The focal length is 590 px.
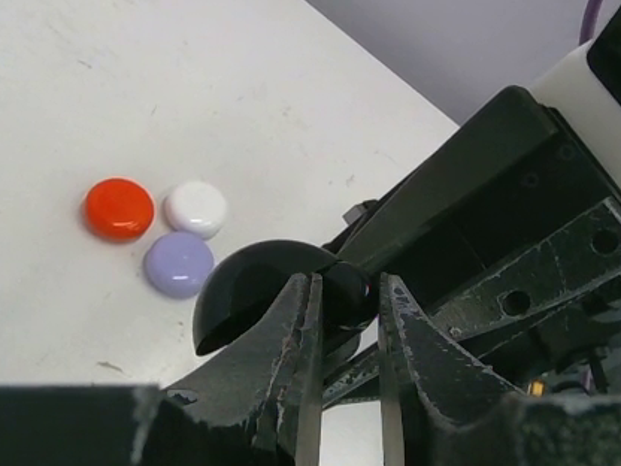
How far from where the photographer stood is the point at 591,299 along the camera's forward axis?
1.014 feet

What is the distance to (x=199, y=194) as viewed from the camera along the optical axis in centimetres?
47.2

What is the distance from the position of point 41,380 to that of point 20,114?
8.13 inches

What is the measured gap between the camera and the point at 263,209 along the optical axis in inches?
20.39

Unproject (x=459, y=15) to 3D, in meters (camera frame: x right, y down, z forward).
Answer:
(0.175, -0.256, 0.671)

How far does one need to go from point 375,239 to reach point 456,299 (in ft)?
0.102

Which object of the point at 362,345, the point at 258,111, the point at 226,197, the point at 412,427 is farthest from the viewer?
the point at 258,111

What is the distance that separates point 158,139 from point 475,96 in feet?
1.362

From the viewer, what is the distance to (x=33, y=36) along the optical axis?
1.635 ft

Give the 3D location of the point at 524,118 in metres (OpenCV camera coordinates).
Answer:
(0.069, -0.037, 0.183)

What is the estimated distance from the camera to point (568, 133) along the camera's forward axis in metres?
0.185

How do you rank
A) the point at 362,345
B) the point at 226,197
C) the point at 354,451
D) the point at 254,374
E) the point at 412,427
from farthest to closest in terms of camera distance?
1. the point at 226,197
2. the point at 354,451
3. the point at 362,345
4. the point at 254,374
5. the point at 412,427

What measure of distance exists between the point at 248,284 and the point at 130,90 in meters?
0.417

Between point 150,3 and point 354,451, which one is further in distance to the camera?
point 150,3

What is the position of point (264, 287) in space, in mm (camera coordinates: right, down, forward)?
(-11, 13, 147)

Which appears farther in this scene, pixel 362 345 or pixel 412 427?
pixel 362 345

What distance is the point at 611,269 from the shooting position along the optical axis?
0.171 meters

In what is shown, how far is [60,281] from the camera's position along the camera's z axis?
0.409 meters

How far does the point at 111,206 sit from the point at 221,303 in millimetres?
313

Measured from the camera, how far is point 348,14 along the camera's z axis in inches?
28.55

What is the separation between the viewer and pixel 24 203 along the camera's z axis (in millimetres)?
425

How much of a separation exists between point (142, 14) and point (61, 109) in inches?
5.85
